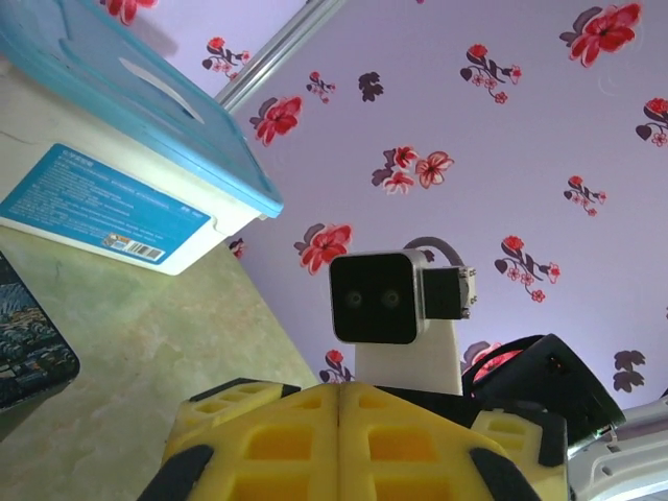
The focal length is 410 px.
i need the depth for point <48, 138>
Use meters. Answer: I'd say 0.343 m.
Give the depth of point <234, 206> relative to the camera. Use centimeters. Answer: Roughly 48.7 cm from the viewpoint.
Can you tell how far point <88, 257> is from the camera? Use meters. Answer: 0.461 m, roughly.
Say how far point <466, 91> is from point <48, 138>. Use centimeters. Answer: Around 64.0 cm.
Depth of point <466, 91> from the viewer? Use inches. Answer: I'd say 28.6 in.
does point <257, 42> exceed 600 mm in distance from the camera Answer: yes
